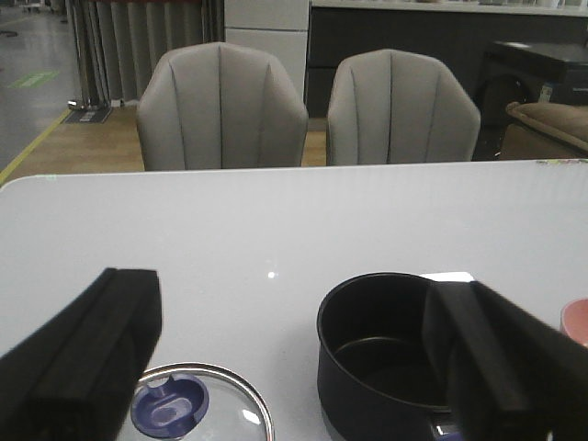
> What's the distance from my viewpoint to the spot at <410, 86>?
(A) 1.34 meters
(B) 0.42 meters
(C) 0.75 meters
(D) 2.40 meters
(A) 1.34 meters
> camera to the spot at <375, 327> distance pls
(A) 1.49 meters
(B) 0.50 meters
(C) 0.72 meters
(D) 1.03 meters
(B) 0.50 meters
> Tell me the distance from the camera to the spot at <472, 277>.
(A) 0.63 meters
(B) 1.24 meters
(A) 0.63 meters
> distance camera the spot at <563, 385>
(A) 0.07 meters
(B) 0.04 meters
(A) 0.07 meters
